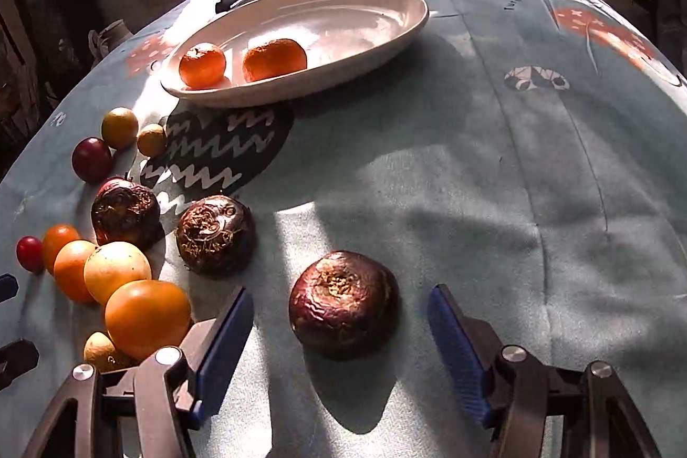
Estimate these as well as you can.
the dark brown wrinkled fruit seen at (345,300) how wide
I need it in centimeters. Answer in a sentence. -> A gripper closing on the dark brown wrinkled fruit seen at (345,300) needs an opening of about 4.1 centimeters.
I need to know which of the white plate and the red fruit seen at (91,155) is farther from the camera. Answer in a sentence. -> Between the white plate and the red fruit seen at (91,155), the more distant from the lens is the white plate.
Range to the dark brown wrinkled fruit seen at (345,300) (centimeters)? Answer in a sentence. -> The estimated depth of the dark brown wrinkled fruit seen at (345,300) from the camera is 11.1 centimeters.
